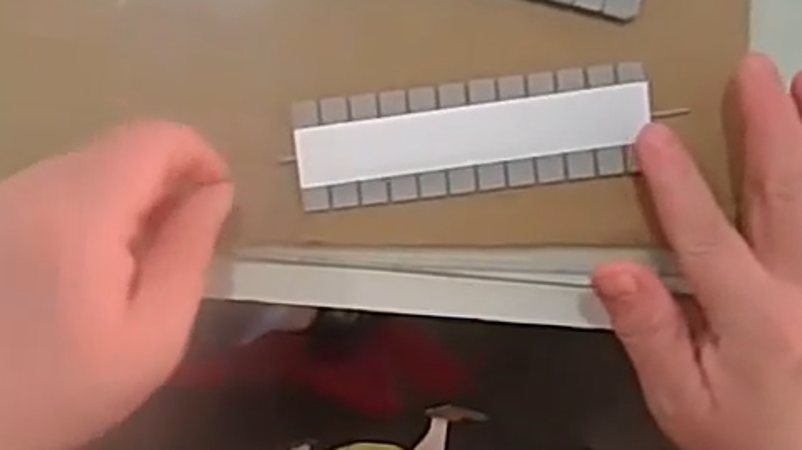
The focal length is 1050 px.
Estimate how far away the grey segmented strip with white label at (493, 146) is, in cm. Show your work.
Edges: (293, 159), (652, 115)
True size ≈ 12.9 cm
Size in the image = √((652 - 293)² + (159 - 115)²) = 362 px
Distance from the camera = focal length × true size / size in the image = 1050 × 12.9 / 362 = 37.4 cm
